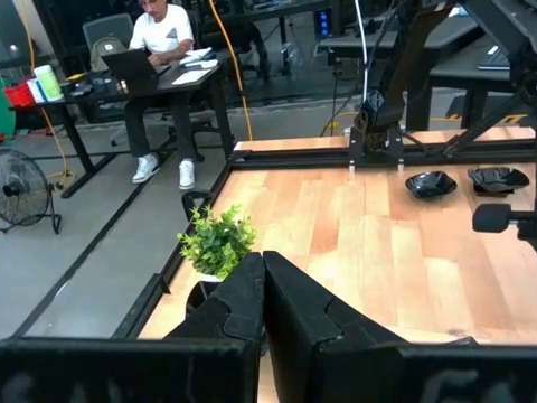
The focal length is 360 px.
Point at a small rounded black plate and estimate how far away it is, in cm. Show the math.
Position in the image: (430, 185)
Endpoints: (410, 190), (452, 179)
Span in pixels = sqrt((452 - 410)^2 + (190 - 179)^2) = 43 px
Actual span: about 7.8 cm
Distance from the camera = focal length * actual span / span in pixels = 360 * 7.8 / 43 = 65.3 cm
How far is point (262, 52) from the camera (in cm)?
348.5
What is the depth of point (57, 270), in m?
1.88
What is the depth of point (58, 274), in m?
1.85
